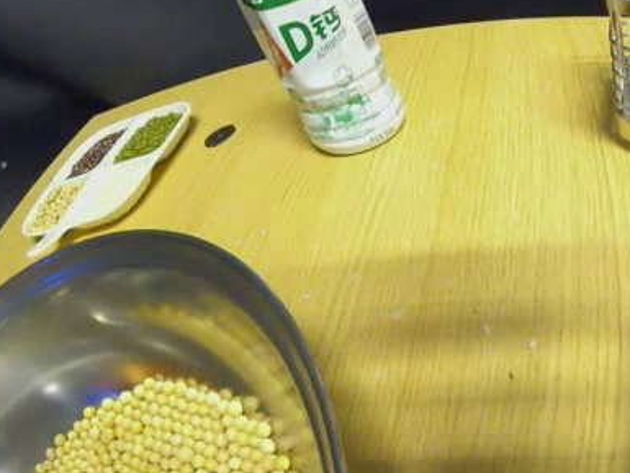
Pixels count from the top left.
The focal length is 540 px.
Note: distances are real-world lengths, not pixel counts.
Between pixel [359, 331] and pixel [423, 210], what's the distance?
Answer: 86 millimetres
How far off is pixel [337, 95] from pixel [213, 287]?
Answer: 176 millimetres
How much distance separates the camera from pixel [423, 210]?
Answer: 274 millimetres
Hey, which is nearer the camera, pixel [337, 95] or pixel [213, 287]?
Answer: pixel [213, 287]
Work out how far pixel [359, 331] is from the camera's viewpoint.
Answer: 229 millimetres
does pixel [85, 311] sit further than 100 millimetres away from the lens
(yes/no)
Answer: yes
